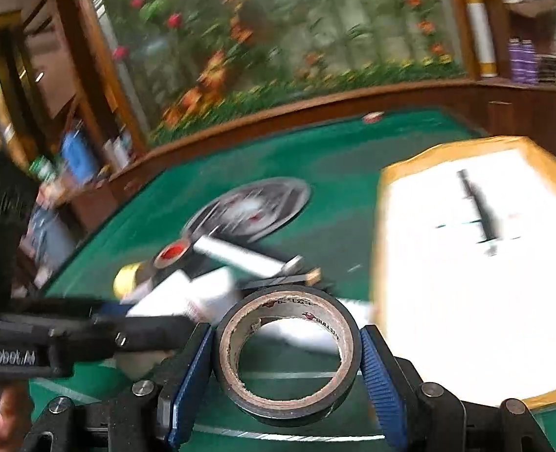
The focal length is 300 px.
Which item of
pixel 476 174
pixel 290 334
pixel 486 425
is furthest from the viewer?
pixel 476 174

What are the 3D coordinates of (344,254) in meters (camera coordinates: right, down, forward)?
(0.063, 0.026, 0.279)

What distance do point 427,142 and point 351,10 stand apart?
1103 millimetres

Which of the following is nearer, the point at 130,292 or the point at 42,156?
the point at 130,292

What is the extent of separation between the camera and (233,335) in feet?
0.38

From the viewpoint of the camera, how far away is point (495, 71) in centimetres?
112.4

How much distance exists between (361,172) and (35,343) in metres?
0.42

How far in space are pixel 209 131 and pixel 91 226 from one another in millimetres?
1002

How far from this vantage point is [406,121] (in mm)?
607

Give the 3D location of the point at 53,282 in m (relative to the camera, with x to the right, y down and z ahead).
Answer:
(-0.432, 0.094, 0.455)

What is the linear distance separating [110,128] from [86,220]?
1.985ft

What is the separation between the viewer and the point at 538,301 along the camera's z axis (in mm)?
141

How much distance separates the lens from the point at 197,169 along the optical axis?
2.398 feet

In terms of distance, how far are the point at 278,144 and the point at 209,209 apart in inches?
11.81

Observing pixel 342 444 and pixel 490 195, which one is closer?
pixel 342 444

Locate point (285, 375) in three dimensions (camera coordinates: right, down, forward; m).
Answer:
(0.005, 0.100, 0.184)

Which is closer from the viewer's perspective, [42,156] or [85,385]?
[85,385]

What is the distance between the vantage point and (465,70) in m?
1.10

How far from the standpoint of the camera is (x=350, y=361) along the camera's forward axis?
0.10 m

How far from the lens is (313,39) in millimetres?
1233

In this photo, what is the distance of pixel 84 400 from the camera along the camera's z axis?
202mm

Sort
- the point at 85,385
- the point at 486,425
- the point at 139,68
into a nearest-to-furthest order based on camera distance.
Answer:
the point at 486,425 → the point at 85,385 → the point at 139,68
